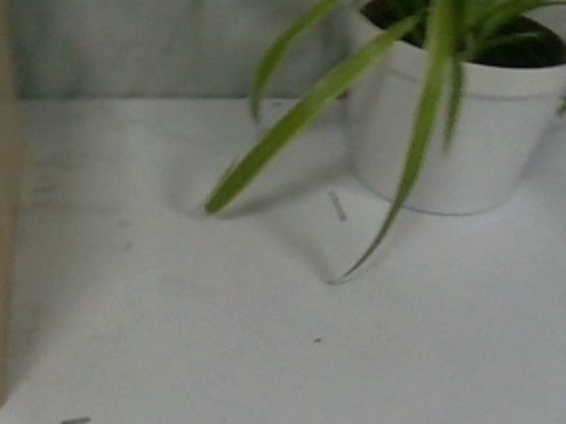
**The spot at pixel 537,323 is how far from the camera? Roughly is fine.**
The spot at pixel 537,323 sits about 50 centimetres away.

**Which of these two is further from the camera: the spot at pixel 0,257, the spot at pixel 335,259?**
I'd go with the spot at pixel 335,259.

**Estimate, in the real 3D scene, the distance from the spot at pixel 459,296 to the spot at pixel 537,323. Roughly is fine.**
Close to 5 centimetres.

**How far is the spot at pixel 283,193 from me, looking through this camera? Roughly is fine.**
59 centimetres from the camera.

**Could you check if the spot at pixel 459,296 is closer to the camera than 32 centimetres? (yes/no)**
No.

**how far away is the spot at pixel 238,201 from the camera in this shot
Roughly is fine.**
The spot at pixel 238,201 sits about 57 centimetres away.

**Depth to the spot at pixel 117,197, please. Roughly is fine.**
The spot at pixel 117,197 sits about 56 centimetres away.

